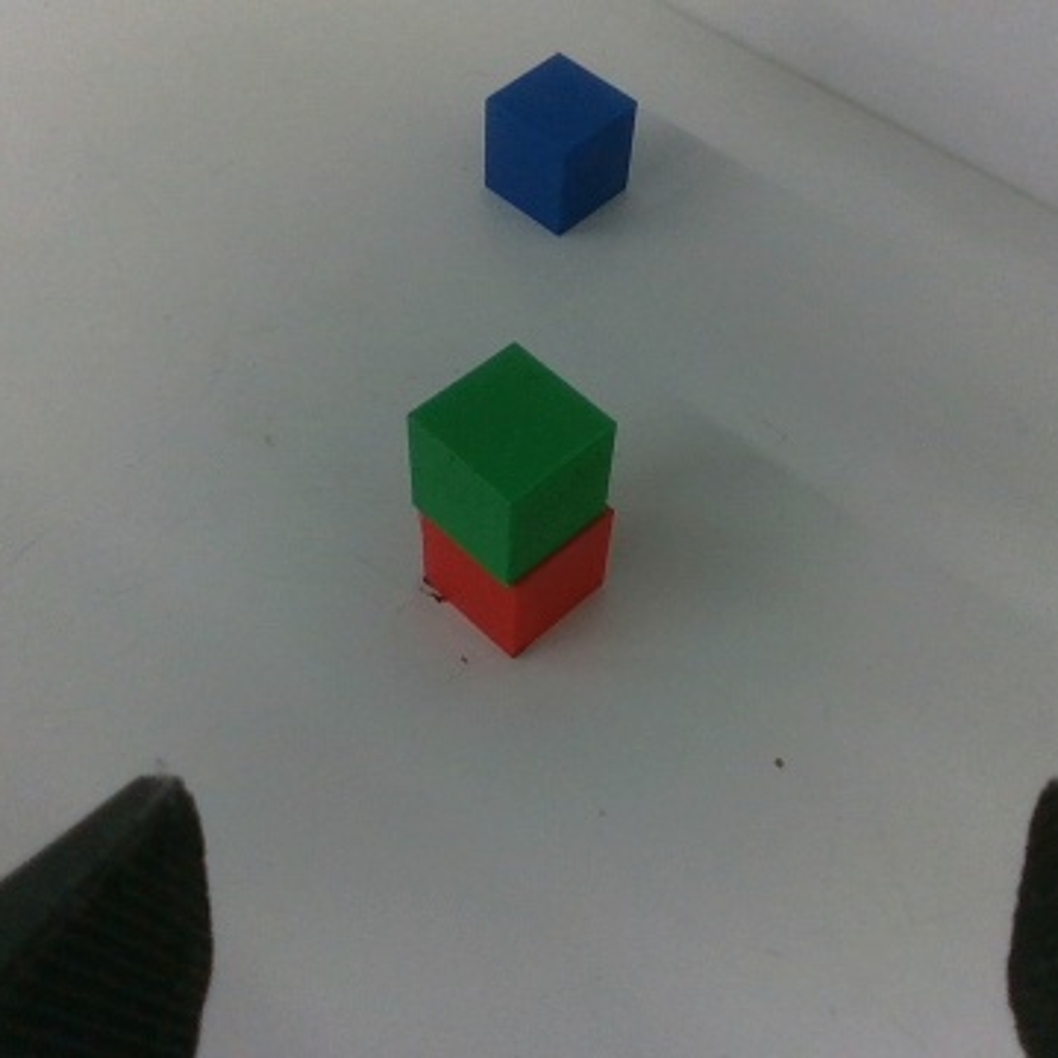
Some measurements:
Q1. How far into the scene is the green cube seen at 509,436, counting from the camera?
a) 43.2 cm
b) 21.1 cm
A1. a

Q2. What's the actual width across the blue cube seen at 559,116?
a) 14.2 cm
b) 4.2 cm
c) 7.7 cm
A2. c

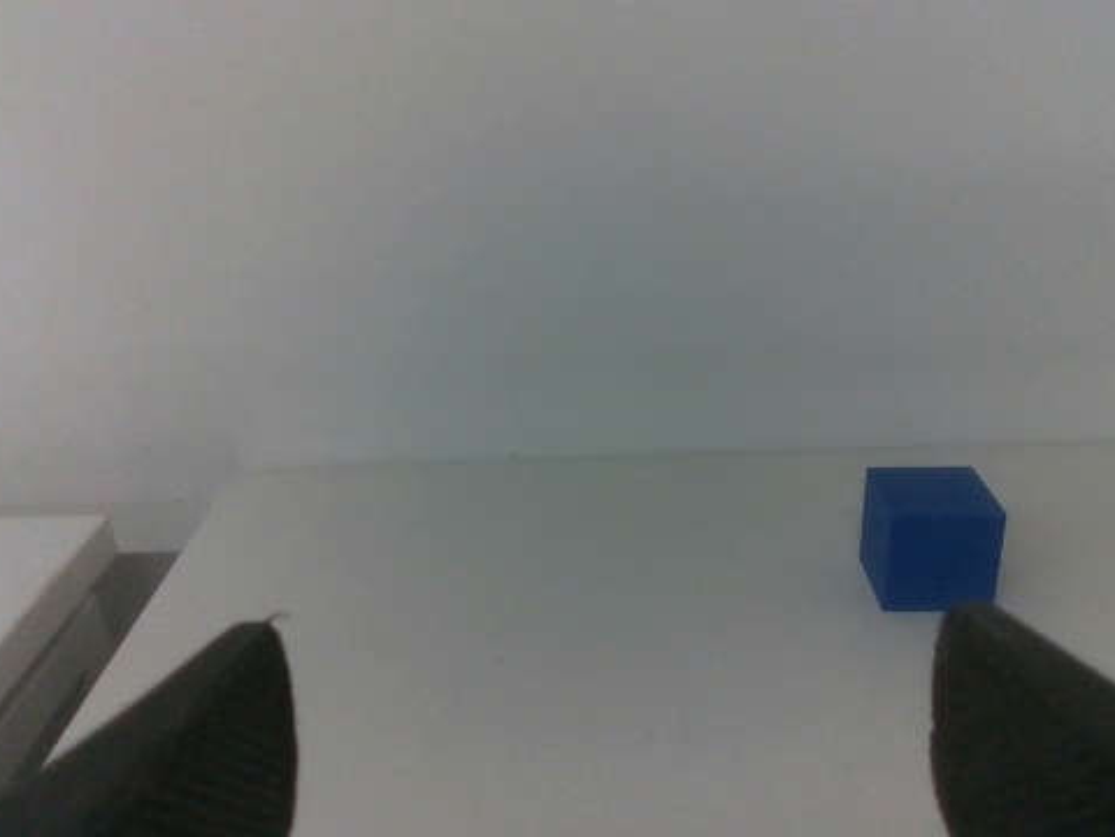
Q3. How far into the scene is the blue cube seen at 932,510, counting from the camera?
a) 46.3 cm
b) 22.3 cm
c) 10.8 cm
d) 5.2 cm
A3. a

